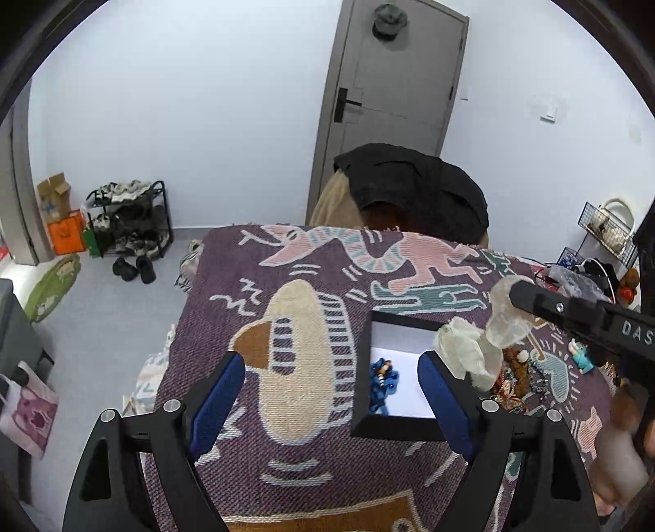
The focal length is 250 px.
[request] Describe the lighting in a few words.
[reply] Bright, even indoor lighting
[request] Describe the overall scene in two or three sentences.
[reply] A table covered with a purple cloth patterned with animal figures stands in a room with white walls and a grey floor. On it are an open black box with a white interior holding a small blue item, and a cluster of small objects beside some pale, crumpled-looking material. Behind it are a chair draped with dark clothing, a closed door with a cap hanging on it, and a rack of shoes to the left.
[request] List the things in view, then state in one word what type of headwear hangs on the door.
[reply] Cap
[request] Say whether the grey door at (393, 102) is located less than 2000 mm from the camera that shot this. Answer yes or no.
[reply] Yes.
